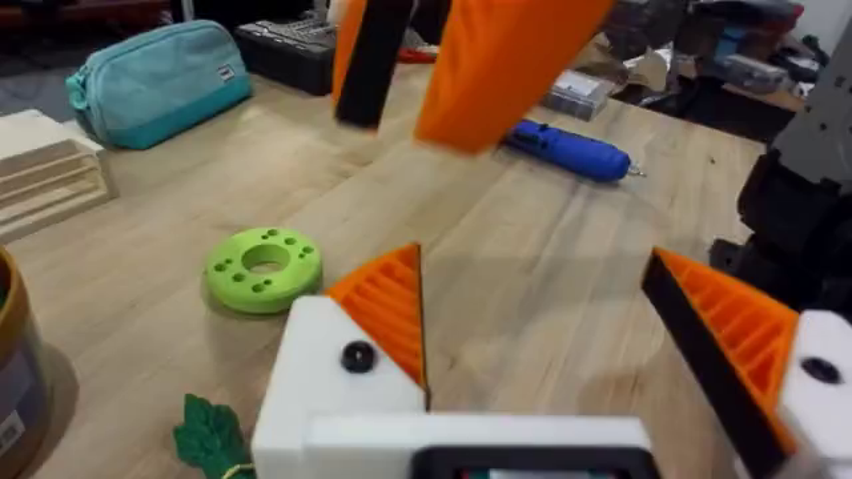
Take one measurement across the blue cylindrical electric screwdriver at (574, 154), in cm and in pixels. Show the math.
True size ≈ 4.2 cm
Endpoints: (570, 169), (581, 136)
Size in pixels = √((581 - 570)² + (169 - 136)²) = 35 px
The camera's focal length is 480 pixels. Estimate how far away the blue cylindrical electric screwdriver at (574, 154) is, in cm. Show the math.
Depth = focal length × true size / size in pixels = 480 × 4.2 / 35 = 57.6 cm
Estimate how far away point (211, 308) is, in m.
0.367
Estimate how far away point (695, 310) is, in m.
0.143
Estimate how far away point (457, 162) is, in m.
0.605
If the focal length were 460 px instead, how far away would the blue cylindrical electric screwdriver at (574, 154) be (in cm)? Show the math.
Depth = focal length × true size / size in pixels = 460 × 4.2 / 35 = 55.2 cm
